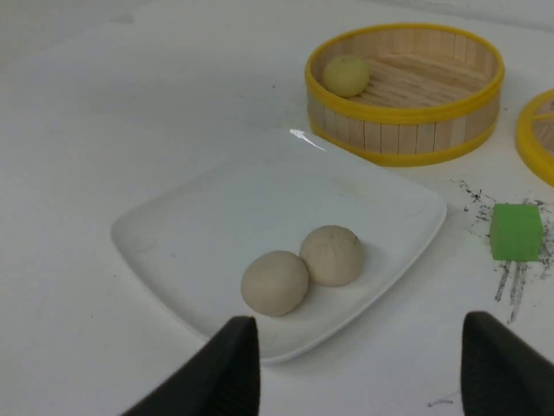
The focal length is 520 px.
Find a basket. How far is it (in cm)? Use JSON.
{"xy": [417, 120], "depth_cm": 51.4}
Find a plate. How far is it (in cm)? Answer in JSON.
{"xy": [289, 188], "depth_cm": 52.7}
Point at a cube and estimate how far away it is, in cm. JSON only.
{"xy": [517, 230], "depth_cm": 42.1}
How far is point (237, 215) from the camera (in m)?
0.500
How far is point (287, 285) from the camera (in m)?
0.386
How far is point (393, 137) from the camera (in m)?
0.528
